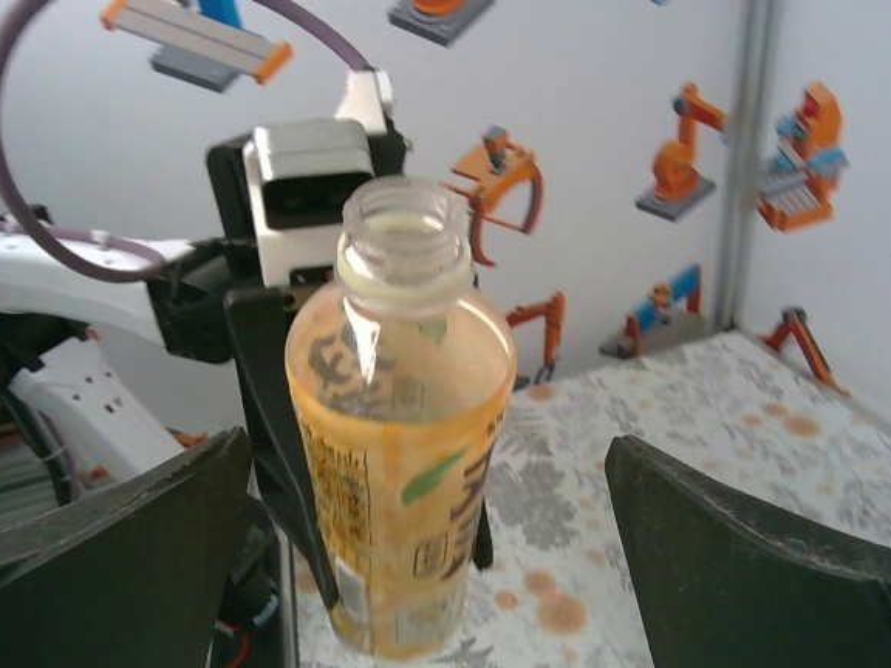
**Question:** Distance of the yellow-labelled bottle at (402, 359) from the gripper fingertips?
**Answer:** Approximately 23 millimetres.

